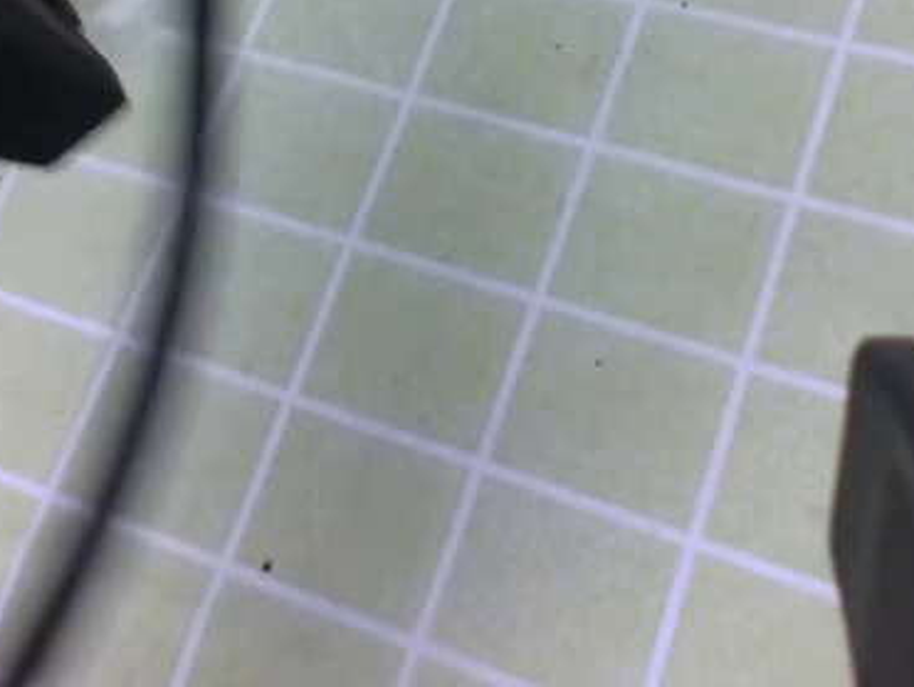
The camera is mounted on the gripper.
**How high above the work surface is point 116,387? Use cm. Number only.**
0.0

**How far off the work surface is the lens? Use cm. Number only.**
32.9

